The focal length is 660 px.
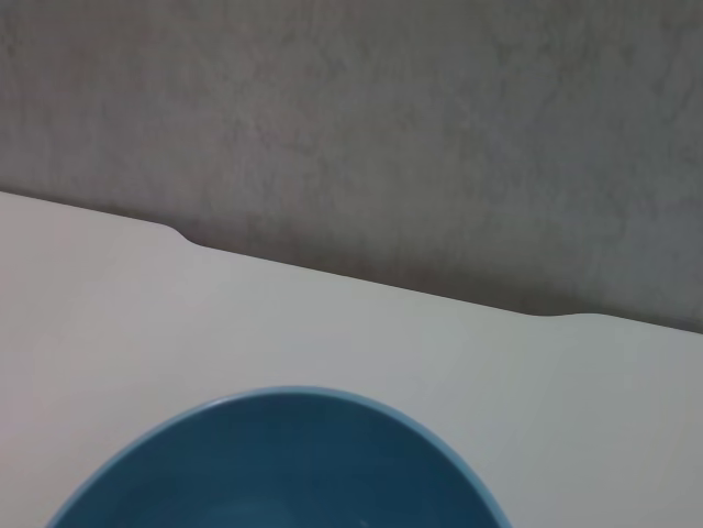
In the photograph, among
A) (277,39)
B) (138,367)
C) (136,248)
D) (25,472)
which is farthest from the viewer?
(136,248)

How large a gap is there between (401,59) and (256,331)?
23.6 cm

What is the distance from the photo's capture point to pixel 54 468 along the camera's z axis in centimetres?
38.9

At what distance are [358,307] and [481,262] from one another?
0.113 metres

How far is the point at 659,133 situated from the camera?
18.35 inches

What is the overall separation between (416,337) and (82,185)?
423mm

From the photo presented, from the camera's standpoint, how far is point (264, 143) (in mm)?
597

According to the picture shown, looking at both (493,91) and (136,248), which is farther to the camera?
(136,248)

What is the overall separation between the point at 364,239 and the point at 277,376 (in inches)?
7.08

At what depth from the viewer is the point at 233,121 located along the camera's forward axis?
59.9 centimetres

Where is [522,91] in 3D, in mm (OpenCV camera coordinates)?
(118, -126, 485)

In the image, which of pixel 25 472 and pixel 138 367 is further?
pixel 138 367

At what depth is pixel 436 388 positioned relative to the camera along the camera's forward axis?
18.23 inches

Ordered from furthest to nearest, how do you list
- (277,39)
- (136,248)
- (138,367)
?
(136,248) > (277,39) > (138,367)

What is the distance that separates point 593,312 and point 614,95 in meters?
0.185

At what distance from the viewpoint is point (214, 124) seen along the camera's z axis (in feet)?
2.002

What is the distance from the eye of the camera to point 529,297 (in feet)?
1.879

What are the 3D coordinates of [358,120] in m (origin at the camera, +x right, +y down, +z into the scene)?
(0.000, -0.119, 0.547)

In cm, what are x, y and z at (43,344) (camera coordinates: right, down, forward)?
(-23.3, 5.9, 49.7)

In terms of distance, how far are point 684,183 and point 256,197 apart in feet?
1.193

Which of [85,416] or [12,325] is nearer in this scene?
[85,416]

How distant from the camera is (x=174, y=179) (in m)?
0.665

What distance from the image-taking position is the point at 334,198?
1.951ft
